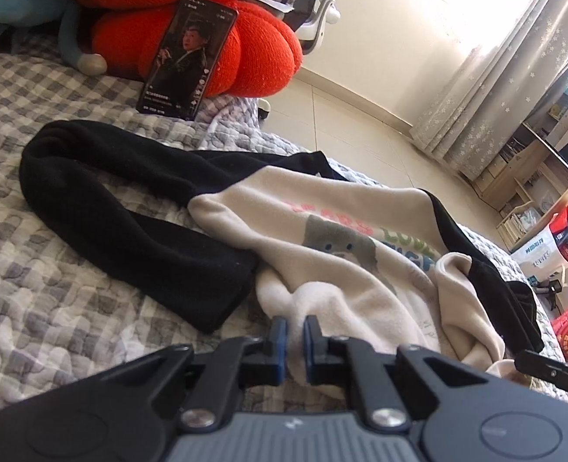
[request] What's the additional depth of point (357,123) compared with point (534,452)?
[reply] 1896 mm
[request] How far into the scene is point (322,206), counting from the camera?
[reply] 324 mm
[request] Along the viewing direction, how far away is point (349,46)?
[reply] 1930 mm
